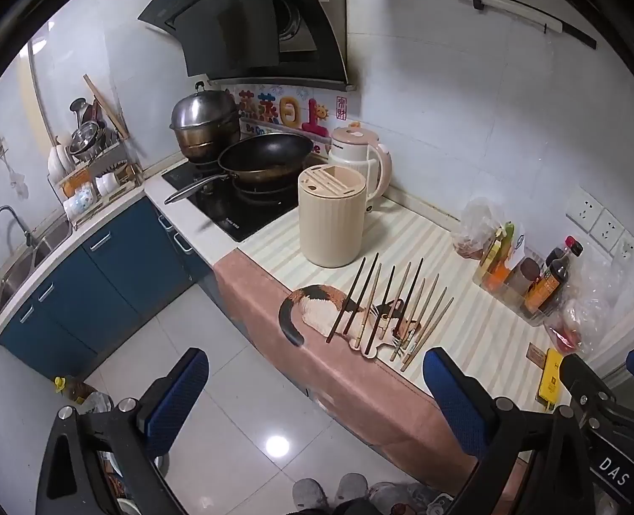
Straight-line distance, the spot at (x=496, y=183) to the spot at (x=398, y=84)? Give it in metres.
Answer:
0.375 m
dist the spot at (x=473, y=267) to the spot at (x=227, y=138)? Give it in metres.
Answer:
0.999 m
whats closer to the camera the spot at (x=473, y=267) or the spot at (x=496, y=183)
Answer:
the spot at (x=496, y=183)
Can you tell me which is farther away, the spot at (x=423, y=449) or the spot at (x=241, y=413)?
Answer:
the spot at (x=241, y=413)
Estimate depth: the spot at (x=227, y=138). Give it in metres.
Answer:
0.934 m
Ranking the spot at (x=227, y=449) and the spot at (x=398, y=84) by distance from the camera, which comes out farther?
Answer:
the spot at (x=227, y=449)
